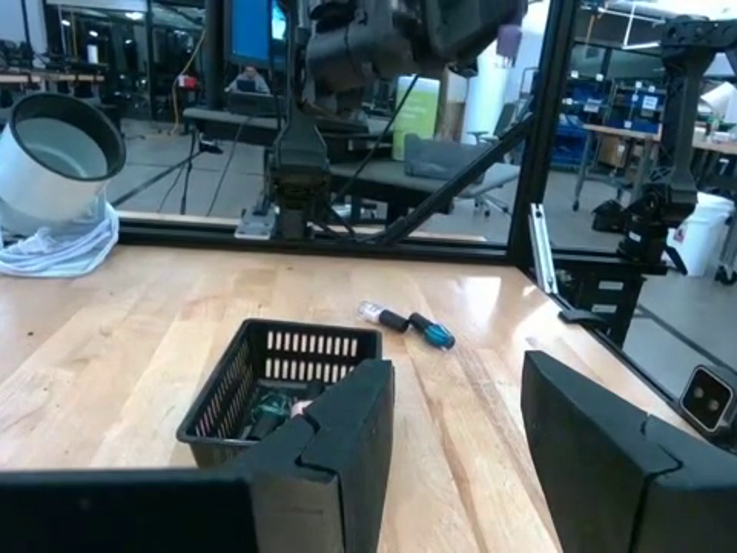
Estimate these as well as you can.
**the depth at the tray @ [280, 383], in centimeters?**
It's roughly 43.8 cm from the lens.

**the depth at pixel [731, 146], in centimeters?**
It's roughly 318.6 cm from the lens.

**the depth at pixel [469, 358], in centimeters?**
It's roughly 50.3 cm from the lens.

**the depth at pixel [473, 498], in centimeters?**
It's roughly 32.4 cm from the lens.

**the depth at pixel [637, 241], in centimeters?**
It's roughly 83.3 cm from the lens.

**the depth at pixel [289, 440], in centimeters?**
It's roughly 6.7 cm from the lens.

